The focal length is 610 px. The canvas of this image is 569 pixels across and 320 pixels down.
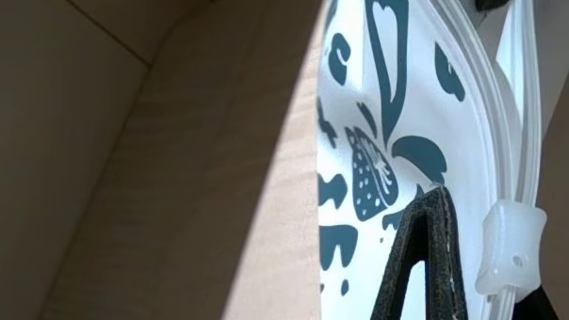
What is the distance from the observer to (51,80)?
1.283 ft

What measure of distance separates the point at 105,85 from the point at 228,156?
13.0cm

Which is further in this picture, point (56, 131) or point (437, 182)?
point (56, 131)

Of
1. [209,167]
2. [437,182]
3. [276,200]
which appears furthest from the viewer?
[209,167]

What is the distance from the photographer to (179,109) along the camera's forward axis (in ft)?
1.259

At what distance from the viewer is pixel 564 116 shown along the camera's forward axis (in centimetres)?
20.2

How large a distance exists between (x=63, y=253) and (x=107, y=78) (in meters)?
0.114

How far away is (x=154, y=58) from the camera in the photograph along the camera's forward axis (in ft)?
1.456

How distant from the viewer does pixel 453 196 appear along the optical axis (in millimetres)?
113

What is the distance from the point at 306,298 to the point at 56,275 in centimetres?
19.1

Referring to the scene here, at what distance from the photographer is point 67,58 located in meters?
0.400

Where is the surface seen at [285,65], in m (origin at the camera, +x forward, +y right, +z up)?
(0.337, 0.002, 0.049)

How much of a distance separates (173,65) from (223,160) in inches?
4.70

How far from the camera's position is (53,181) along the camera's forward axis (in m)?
0.381

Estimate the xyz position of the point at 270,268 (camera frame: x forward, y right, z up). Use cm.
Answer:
(25.8, -0.5, -4.6)

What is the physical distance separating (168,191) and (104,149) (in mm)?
84

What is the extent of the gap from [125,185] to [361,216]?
237mm

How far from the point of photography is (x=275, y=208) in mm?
278

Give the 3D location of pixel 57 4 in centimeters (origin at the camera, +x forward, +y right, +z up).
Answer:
(40.1, -13.0, 9.0)

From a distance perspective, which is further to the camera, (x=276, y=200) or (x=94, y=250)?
(x=94, y=250)

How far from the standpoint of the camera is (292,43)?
0.344m

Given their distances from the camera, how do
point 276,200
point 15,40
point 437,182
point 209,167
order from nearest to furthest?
point 437,182, point 276,200, point 209,167, point 15,40

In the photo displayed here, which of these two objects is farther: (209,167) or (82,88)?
(82,88)
